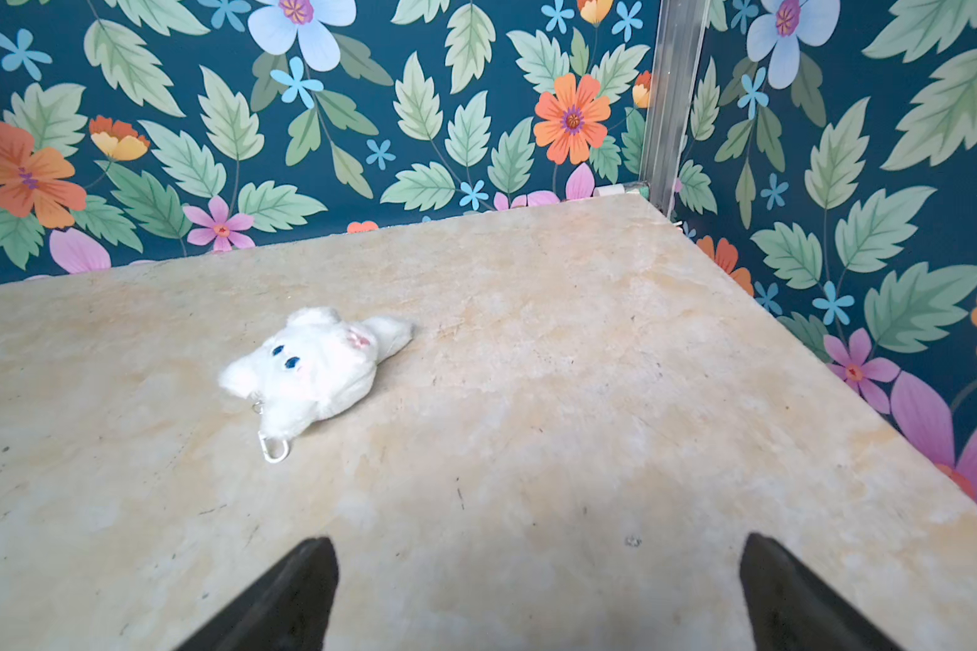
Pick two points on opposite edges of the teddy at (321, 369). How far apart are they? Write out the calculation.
Physical size ≈ 6.3 cm
Edges: (286, 324), (350, 406)
Size in the image = √((350 − 286)² + (406 − 324)²) = 104 px
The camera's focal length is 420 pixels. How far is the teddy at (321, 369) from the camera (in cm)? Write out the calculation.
Distance = focal length × physical size ÷ size in the image = 420 × 6.3 ÷ 104 = 25.4 cm
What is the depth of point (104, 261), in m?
0.42
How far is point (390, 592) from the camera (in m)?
0.19
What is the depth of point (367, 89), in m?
0.41
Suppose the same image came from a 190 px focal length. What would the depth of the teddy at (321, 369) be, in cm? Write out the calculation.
Distance = focal length × physical size ÷ size in the image = 190 × 6.3 ÷ 104 = 11.5 cm
